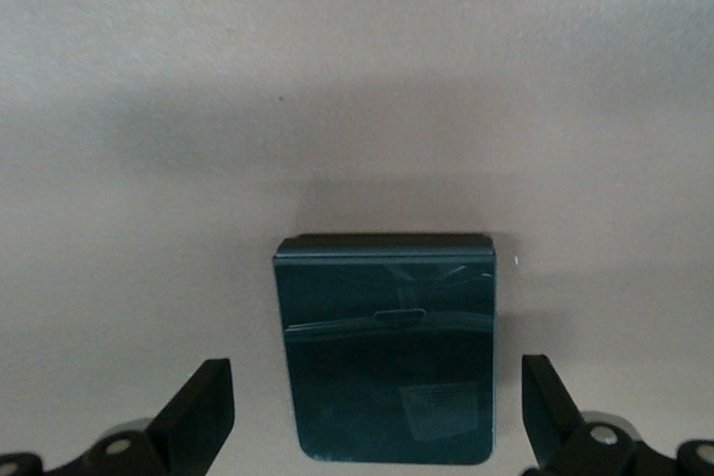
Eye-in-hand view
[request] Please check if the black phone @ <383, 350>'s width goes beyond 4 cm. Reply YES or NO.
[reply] YES
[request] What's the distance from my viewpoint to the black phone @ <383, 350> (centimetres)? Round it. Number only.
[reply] 16
